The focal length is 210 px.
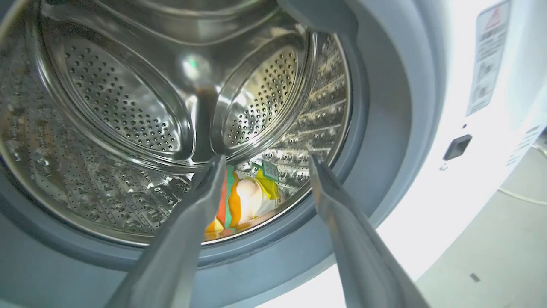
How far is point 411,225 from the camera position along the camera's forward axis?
21.1 centimetres

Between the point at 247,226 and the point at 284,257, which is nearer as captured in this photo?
the point at 284,257

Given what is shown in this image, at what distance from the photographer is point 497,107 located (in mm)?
132

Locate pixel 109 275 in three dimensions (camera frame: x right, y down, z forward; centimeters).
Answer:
(-14.8, 11.5, 18.5)

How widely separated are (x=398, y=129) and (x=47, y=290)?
286mm

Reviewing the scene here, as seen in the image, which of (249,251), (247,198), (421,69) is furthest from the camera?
(247,198)

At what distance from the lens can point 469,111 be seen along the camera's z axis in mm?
128

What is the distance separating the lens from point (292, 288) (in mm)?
224

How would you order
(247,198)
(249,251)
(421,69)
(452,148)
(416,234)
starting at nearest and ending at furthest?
(421,69) → (452,148) → (416,234) → (249,251) → (247,198)

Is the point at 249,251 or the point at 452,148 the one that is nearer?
the point at 452,148

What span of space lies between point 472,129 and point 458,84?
0.051 metres

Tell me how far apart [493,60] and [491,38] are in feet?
0.053

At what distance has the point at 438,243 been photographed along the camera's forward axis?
0.231 metres

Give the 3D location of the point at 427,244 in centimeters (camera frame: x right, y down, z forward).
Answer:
(18.2, 11.1, 23.6)

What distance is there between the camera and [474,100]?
0.404 feet

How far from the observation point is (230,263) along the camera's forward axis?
26.3cm

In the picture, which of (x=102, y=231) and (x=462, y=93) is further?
(x=102, y=231)

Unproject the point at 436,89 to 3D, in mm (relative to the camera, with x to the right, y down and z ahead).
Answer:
(96, -35, 117)

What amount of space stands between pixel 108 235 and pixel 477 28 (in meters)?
0.325

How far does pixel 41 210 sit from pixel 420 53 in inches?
11.25

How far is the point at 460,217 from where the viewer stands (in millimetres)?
215

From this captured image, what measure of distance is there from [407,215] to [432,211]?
32mm

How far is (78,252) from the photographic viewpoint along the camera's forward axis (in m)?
0.174
